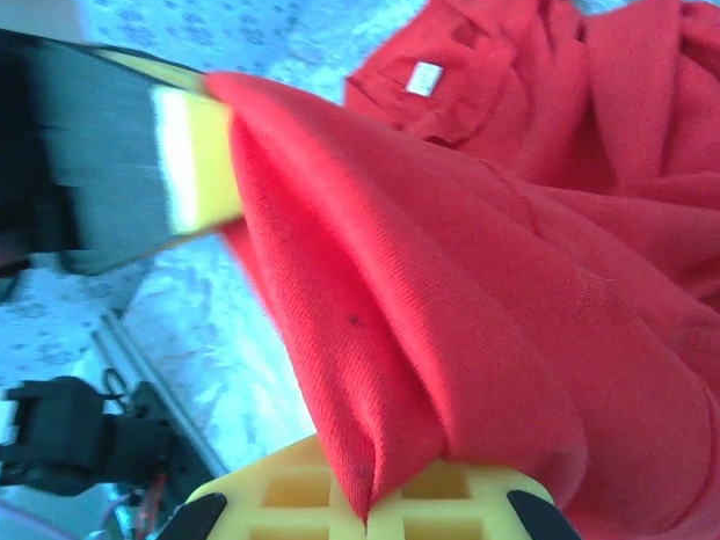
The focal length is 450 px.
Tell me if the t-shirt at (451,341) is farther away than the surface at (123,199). Nope.
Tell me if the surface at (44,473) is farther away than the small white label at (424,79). Nope.
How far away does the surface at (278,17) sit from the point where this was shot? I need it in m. 0.73 metres.
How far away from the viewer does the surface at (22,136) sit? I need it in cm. 12 centimetres.
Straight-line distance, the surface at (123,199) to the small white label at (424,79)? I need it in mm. 384 millimetres.
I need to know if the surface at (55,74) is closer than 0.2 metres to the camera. Yep.
